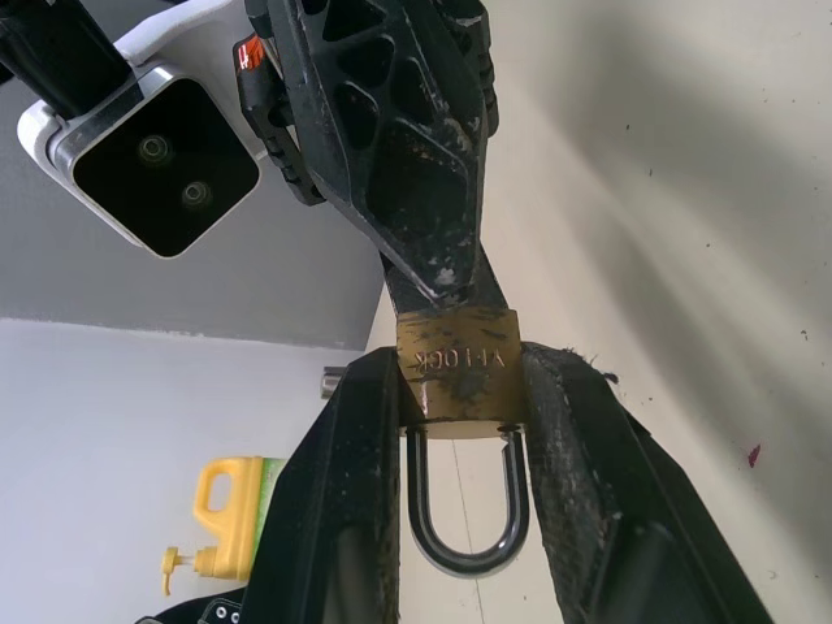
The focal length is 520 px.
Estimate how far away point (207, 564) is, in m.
0.51
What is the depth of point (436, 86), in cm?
7.8
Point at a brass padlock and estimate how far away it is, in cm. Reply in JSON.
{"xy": [460, 368], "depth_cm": 8.9}
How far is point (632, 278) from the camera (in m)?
0.21
